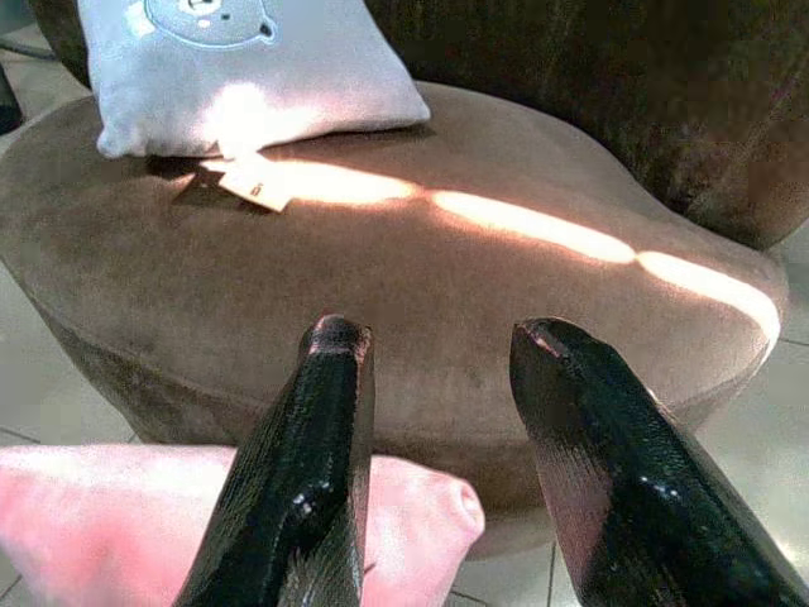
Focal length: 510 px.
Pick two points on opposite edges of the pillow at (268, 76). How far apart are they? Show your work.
True size ~ 25.1 cm
Opposite edges: (91, 79), (408, 75)
Size in the image = sqrt((408 - 91)**2 + (79 - 75)**2) = 317 px
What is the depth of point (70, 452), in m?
0.283
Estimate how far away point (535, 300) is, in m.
0.351
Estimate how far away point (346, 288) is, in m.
0.347
